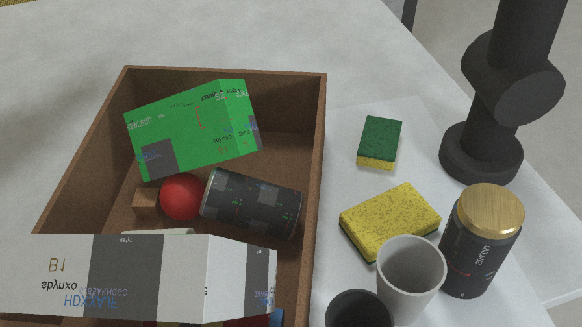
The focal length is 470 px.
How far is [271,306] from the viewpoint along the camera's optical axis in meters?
0.46

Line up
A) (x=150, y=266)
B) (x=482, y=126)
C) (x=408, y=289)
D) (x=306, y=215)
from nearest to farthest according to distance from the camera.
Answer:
(x=150, y=266)
(x=306, y=215)
(x=408, y=289)
(x=482, y=126)

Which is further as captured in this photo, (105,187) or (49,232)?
(105,187)

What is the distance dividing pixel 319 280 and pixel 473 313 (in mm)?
185

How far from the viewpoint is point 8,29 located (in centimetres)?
100.1

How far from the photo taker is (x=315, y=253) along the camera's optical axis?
0.62 meters

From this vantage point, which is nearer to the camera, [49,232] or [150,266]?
[150,266]

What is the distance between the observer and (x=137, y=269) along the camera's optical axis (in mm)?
340

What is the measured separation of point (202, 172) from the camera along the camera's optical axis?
711mm

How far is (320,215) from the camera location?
655mm

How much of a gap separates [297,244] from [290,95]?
0.22m

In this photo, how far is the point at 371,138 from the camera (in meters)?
0.71

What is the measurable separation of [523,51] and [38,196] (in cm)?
67.6

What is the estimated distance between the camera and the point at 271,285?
0.46 m

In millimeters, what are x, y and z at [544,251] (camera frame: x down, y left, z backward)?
(113, -326, -607)

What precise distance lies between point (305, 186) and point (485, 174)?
0.25 metres

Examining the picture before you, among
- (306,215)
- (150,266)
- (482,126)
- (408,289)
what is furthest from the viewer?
(482,126)

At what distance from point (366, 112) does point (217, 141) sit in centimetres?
31.2

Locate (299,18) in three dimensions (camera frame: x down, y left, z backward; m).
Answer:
(-0.305, -0.018, -0.992)

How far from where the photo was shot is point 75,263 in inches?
13.99

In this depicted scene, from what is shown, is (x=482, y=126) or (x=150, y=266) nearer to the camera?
(x=150, y=266)

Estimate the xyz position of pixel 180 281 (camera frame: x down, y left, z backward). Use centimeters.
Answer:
(8.2, 7.7, -32.9)

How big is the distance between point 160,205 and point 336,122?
12.24 inches
